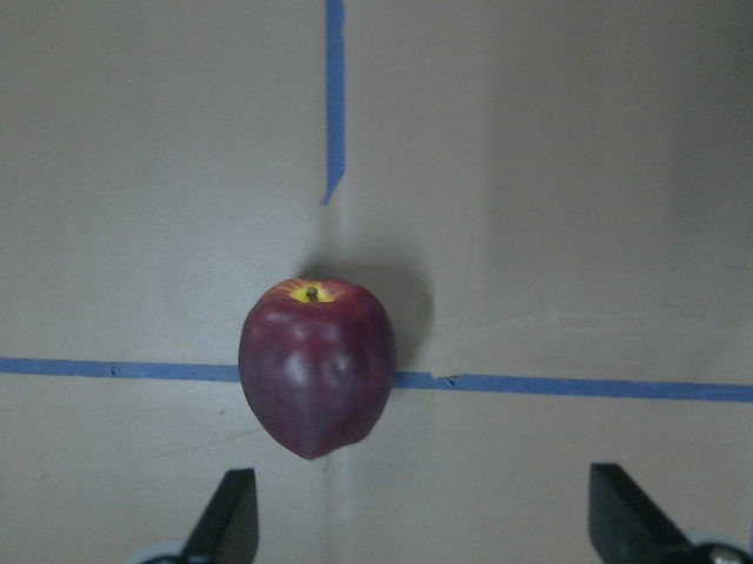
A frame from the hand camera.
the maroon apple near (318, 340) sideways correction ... Left 1.6 inches
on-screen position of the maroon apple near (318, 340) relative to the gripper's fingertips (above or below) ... Above
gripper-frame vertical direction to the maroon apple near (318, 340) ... Up
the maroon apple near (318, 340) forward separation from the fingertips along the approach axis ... 3.7 inches
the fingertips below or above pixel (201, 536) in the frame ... Above
